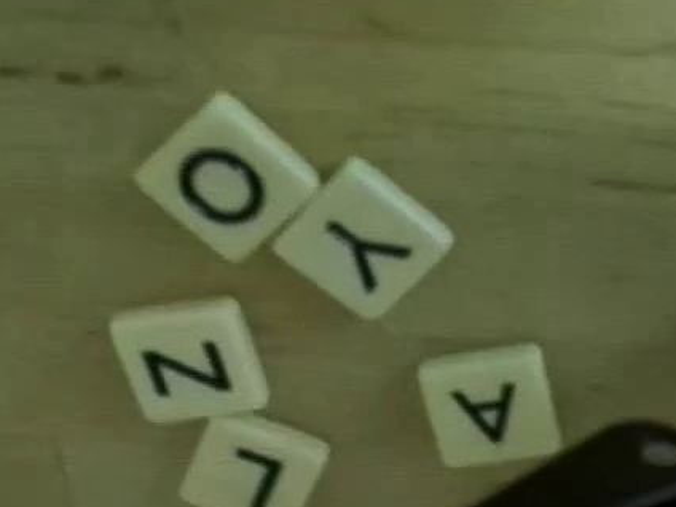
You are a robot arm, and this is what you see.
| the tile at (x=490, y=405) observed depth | 0.178 m |
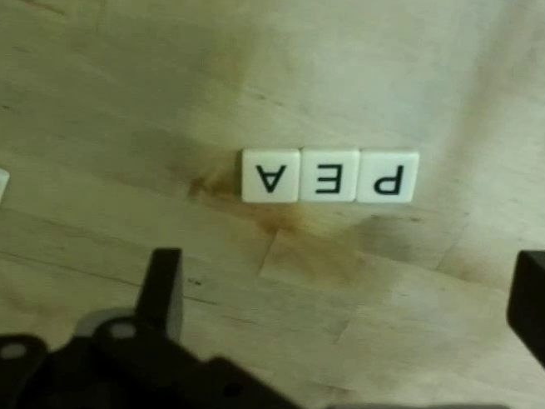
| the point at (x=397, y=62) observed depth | 0.184 m |
